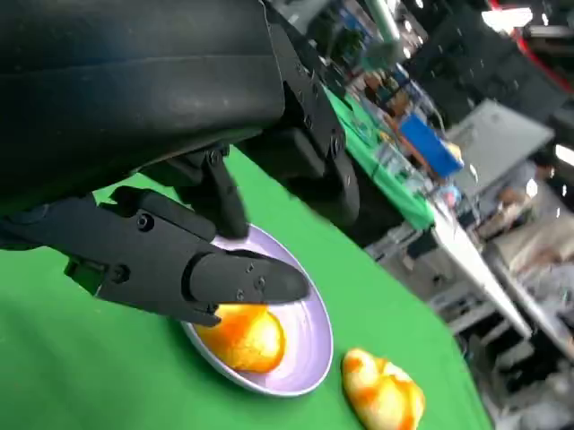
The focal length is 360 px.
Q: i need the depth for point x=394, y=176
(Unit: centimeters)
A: 118.9 centimeters.
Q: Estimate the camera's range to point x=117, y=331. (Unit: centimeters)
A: 24.5 centimeters.
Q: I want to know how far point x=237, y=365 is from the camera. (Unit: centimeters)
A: 27.8 centimeters.
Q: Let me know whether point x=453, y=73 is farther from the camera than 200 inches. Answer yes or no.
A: No.
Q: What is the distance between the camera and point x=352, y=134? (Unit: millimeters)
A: 1136 millimeters.
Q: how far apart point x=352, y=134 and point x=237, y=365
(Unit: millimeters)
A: 969 millimeters.
